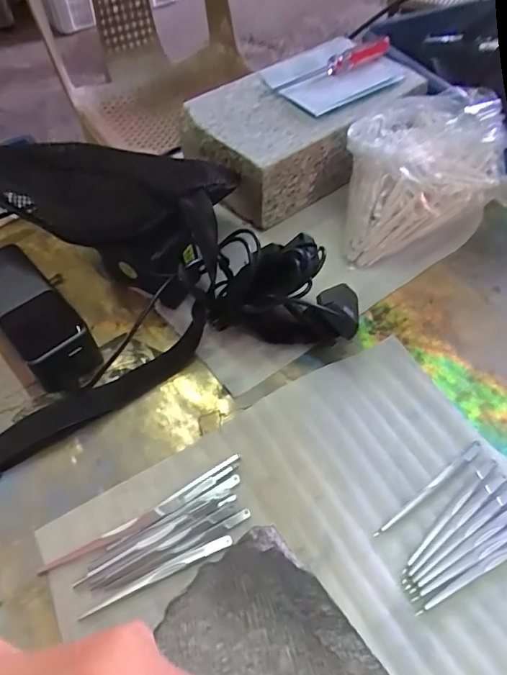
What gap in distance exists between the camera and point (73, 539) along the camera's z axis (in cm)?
31.3

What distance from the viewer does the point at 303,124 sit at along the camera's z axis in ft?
1.512

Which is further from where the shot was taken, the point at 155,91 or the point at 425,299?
the point at 155,91

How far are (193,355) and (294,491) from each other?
5.55 inches

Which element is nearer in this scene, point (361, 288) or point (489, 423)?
point (489, 423)

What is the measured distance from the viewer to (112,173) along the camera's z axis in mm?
384

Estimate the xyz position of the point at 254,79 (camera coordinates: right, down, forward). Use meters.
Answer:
(0.001, -0.279, 0.500)

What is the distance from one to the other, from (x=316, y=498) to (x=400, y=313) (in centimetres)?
19.2

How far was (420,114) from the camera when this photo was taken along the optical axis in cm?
46.5

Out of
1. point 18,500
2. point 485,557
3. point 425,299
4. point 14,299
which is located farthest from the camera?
point 425,299

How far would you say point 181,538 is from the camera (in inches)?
12.17

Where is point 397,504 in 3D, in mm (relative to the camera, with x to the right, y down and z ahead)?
(101, 118, 326)

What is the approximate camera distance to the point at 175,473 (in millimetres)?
339

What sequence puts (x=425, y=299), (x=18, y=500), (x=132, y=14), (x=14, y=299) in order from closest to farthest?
1. (x=18, y=500)
2. (x=14, y=299)
3. (x=425, y=299)
4. (x=132, y=14)

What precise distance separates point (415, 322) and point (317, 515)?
0.649 feet

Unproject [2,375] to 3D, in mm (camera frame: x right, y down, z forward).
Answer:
(-210, 32, 387)

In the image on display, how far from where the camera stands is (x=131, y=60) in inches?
37.96

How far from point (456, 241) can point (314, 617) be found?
382mm

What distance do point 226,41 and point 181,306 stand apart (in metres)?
0.850

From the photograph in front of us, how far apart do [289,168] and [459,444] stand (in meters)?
0.288

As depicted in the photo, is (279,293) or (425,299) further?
(425,299)

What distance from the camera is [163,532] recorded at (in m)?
0.308

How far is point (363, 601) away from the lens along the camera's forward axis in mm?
292
